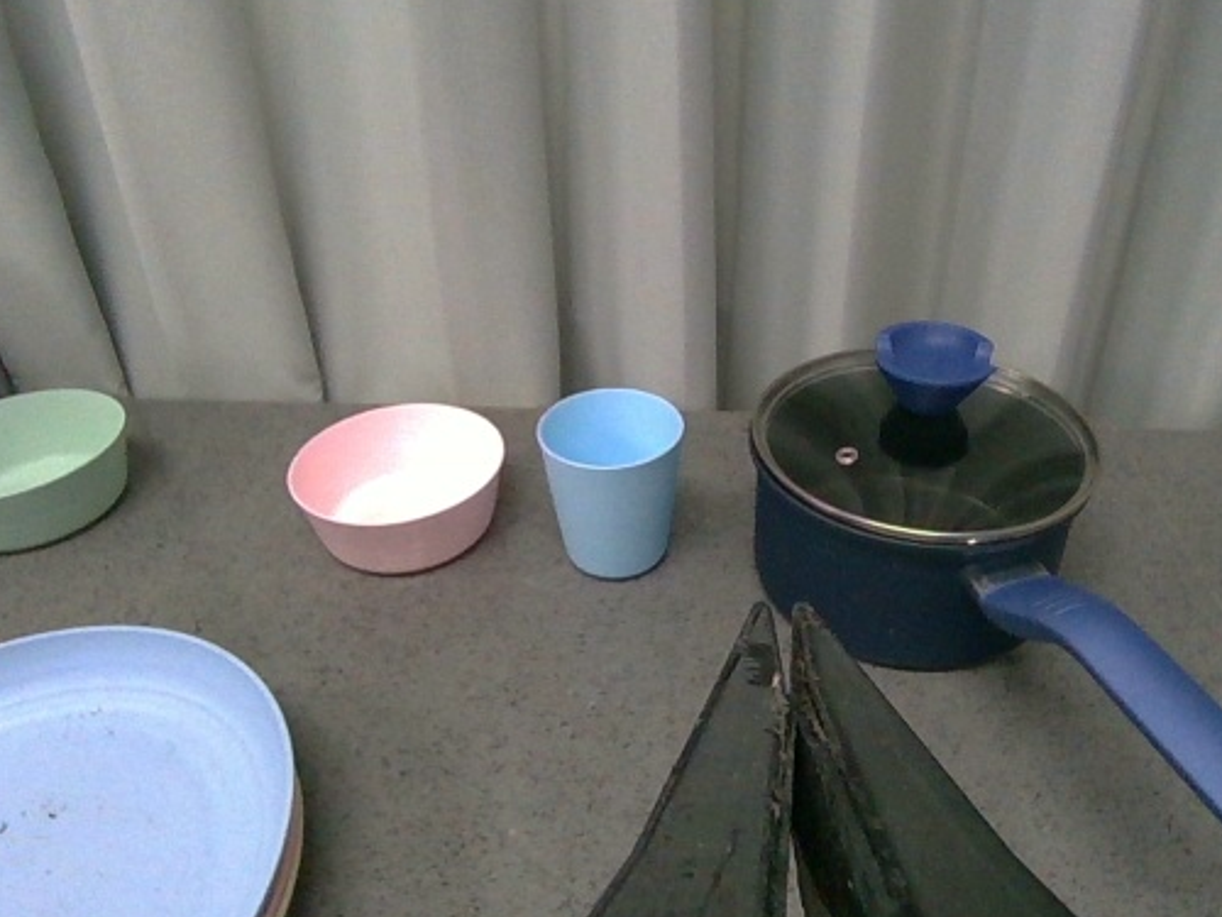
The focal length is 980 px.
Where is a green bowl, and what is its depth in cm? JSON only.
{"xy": [52, 490], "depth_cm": 54.7}
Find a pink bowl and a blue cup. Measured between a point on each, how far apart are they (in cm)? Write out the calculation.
Pink bowl: pixel (394, 485), depth ~ 60.0 cm
Blue cup: pixel (607, 441), depth ~ 55.8 cm
Difference across the image ~ 13.7 cm
Depth difference = 60.0 - 55.8 = 4.2 cm
Distance = sqrt(difference across the image**2 + depth difference**2) = sqrt(13.7**2 + 4.2**2) = 14.3 cm
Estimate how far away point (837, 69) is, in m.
0.598
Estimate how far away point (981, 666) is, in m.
0.482
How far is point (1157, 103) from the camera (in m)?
0.614
